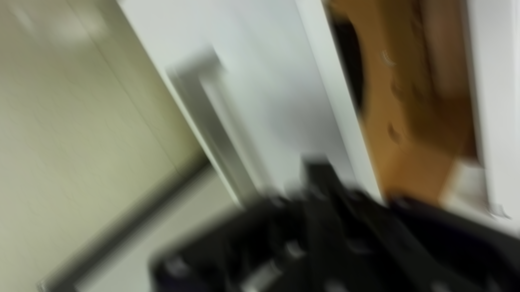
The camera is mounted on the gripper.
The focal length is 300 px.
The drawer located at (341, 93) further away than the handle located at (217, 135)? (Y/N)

N

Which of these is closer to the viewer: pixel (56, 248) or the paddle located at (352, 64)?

the paddle located at (352, 64)

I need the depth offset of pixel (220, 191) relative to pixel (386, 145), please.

39.9 centimeters

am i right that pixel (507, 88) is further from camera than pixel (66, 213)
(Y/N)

N

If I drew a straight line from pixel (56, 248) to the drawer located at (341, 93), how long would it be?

90.0 centimeters

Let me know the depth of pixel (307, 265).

8.6 centimeters

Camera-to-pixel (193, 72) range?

18.4 centimeters

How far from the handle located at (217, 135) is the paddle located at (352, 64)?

25.3 centimeters

